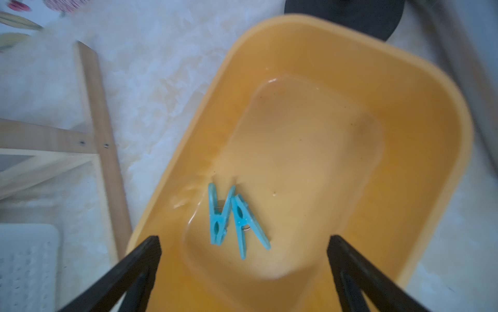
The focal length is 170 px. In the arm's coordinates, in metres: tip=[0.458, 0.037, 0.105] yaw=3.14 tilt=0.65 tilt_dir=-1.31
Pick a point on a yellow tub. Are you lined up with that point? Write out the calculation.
Yellow tub: pixel (329, 122)
Spot straight below the gripper: (260, 217)
Gap right in the picture: about 0.071 m
Gap up in the picture: about 0.088 m
Picture right, in the arm's axes = (cos(yaw), sin(yaw)) = (cos(3.14), sin(3.14)) = (-1.000, 0.002)
Picture up, in the arm's axes = (-sin(yaw), cos(yaw)) = (-0.002, -1.000)
Move = gap right * picture right + gap up * picture up = 0.071 * (-1.000, 0.002) + 0.088 * (-0.002, -1.000) = (-0.071, -0.088) m
Target = tip + move = (0.458, 0.037) + (-0.071, -0.088) = (0.387, -0.051) m
Distance to move = sqrt((-0.071)^2 + (-0.088)^2) = 0.113 m
Lined up (within 0.02 m)? 0.113 >= 0.02, so no
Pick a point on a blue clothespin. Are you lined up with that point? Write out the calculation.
Blue clothespin: pixel (244, 218)
Spot straight below the gripper: (260, 217)
Gap right in the picture: about -0.014 m
Gap up in the picture: about 0.000 m
Picture right, in the arm's axes = (cos(yaw), sin(yaw)) = (cos(3.14), sin(3.14)) = (-1.000, 0.002)
Picture up, in the arm's axes = (-sin(yaw), cos(yaw)) = (-0.002, -1.000)
Move = gap right * picture right + gap up * picture up = -0.014 * (-1.000, 0.002) + 0.000 * (-0.002, -1.000) = (0.014, 0.000) m
Target = tip + move = (0.458, 0.037) + (0.014, 0.000) = (0.472, 0.037) m
Distance to move = sqrt(0.014^2 + 0.000^2) = 0.014 m
Lined up (within 0.02 m)? 0.014 < 0.02, so yes
